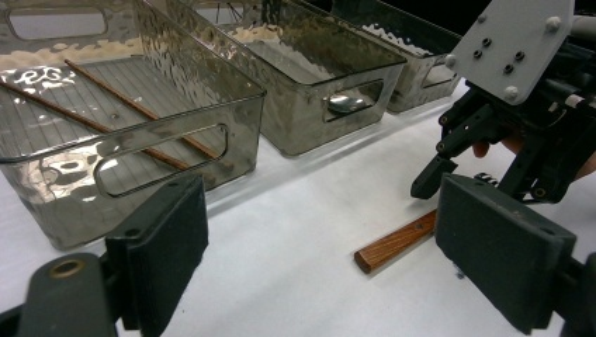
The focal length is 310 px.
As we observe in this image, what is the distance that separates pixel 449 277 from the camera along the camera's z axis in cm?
21.6

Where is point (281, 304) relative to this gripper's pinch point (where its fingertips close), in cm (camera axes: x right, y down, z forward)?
(-1.9, 7.5, 7.0)

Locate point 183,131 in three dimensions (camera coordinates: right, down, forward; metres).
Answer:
(-0.069, -0.023, 0.187)

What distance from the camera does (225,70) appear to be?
24.9cm

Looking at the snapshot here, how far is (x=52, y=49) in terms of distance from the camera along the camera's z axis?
1.084 ft

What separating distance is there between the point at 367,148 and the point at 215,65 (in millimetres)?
170

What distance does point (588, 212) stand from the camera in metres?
0.300

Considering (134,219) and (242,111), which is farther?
(242,111)

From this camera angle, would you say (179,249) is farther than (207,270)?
No

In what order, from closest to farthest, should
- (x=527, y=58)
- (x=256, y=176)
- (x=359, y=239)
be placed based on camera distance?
(x=527, y=58) → (x=359, y=239) → (x=256, y=176)

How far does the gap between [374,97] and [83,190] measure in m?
0.274

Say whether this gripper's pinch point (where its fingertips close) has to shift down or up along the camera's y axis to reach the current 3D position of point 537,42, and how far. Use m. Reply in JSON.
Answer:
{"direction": "up", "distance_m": 0.071}

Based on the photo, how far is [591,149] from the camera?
172mm

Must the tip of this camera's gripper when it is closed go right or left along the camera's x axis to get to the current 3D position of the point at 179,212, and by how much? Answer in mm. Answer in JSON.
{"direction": "left", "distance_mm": 41}

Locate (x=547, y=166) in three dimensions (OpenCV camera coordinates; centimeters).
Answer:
(15.4, -0.1, 18.5)

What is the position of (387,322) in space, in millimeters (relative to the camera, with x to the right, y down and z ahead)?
(55, 94, 184)

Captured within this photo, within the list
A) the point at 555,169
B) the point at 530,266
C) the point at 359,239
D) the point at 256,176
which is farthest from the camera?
the point at 256,176

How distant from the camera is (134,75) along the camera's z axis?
35.0 cm

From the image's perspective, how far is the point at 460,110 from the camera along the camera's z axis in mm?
235

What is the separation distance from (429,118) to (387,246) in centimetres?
24.0

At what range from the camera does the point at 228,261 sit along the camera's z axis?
0.198 meters

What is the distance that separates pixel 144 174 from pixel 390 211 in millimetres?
202

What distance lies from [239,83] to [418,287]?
0.649ft

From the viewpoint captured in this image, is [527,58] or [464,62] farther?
[464,62]

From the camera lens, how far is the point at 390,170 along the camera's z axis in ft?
0.978

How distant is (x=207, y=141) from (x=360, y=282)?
18.0 centimetres

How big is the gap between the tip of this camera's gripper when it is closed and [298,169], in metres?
0.165
